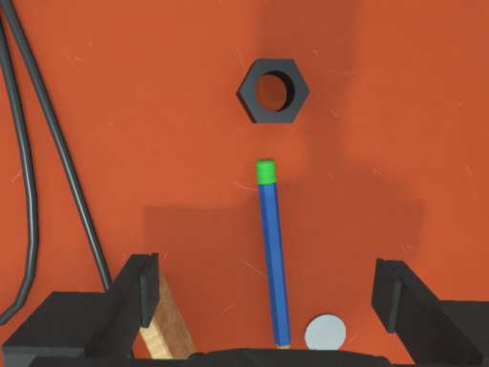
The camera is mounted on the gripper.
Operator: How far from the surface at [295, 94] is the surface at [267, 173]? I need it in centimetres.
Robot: ~3.5 cm
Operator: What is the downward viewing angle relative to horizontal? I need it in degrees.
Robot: ~78°
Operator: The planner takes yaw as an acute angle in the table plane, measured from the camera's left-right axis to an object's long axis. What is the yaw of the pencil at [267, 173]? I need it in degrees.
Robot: ~84°
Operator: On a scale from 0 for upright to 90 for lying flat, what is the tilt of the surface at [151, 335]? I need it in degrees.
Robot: ~90°
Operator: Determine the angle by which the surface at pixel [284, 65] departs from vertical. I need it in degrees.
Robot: ~89°
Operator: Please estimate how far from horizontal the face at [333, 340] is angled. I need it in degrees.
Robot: ~0°
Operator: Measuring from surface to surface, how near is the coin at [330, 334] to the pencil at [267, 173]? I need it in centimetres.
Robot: ~0.8 cm
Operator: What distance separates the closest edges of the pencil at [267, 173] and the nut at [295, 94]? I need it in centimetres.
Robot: ~1.6 cm
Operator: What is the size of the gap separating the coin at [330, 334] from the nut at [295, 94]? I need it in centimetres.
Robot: ~9.6 cm
